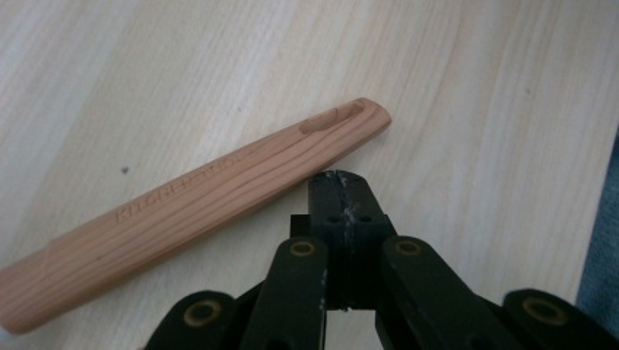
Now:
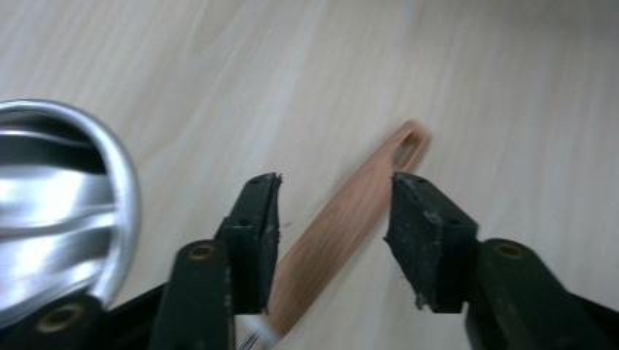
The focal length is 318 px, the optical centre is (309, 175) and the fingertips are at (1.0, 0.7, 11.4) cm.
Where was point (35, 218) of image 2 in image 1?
out of view
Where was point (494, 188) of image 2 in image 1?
[422, 135]
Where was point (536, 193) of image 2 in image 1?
[475, 143]
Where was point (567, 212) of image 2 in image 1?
[510, 170]
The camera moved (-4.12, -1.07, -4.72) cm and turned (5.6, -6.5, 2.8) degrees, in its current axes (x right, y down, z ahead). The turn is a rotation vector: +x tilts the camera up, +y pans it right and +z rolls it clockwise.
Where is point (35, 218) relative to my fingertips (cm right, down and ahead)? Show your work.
In image 1: out of view, so can't triangulate
Depth by eye ≈ 17.0 cm
Right of the camera ≈ -14.8 cm
Down from the camera ≈ 2.3 cm
Offset = (right, down, depth) − fingertips = (-14.8, 2.3, 17.0) − (1.0, 0.7, 11.4) = (-15.8, 1.6, 5.6) cm
Between the fingers? no
